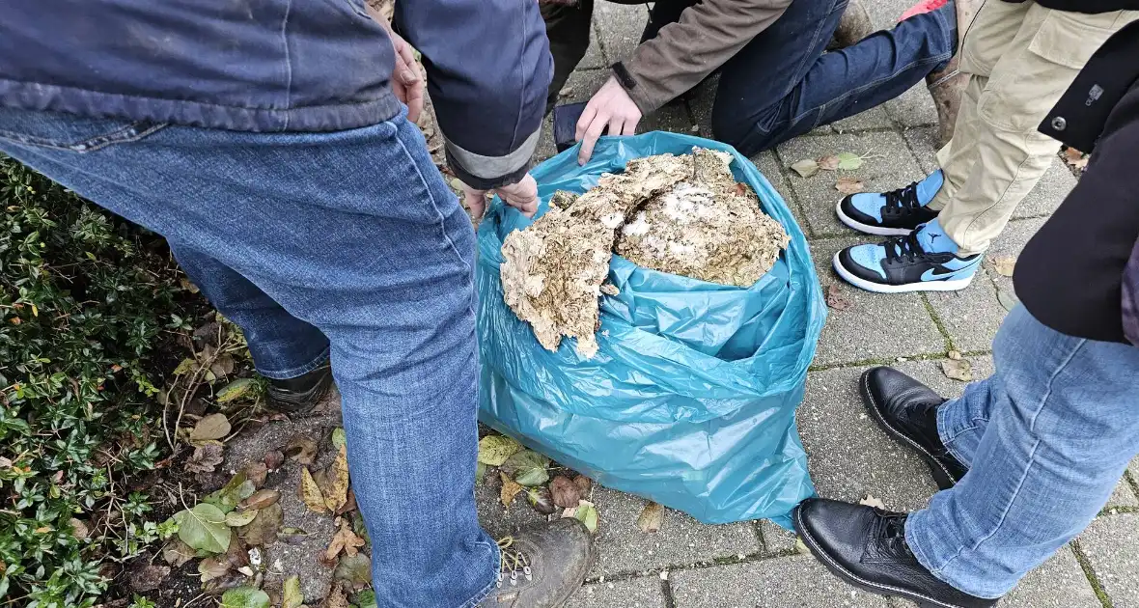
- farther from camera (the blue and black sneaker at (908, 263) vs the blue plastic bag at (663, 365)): The blue and black sneaker
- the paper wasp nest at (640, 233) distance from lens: 1.3 metres
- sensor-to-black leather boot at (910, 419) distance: 1.4 metres
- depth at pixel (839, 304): 1.6 metres
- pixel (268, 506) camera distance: 1.3 metres
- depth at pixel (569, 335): 1.2 metres
